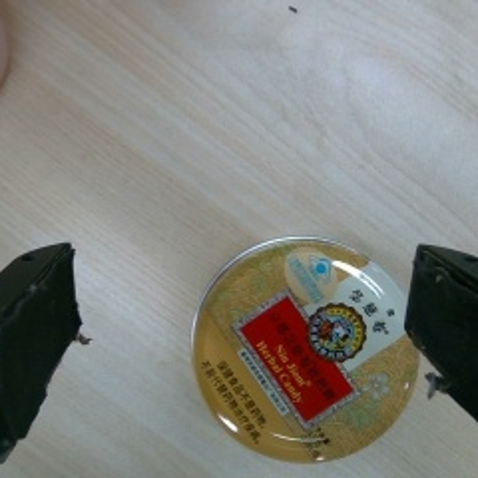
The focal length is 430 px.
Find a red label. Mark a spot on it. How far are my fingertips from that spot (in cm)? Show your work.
Where the fingertips would meet: at (236, 263), depth ≈ 11.2 cm
Red label: at (309, 377), depth ≈ 13.3 cm
Forward = object depth - fingertip depth = 13.3 - 11.2 = 2.1 cm
Right of the fingertips ≈ 2.4 cm
Down from the fingertips ≈ 3.6 cm
Straight-line distance = sqrt(forward^2 + right^2 + down^2) = sqrt(2.1^2 + 2.4^2 + 3.6^2) = 4.8 cm
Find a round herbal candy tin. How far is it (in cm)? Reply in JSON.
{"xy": [303, 351], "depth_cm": 13.3}
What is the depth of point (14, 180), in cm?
15.9
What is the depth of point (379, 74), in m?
0.152
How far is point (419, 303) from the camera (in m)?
0.088
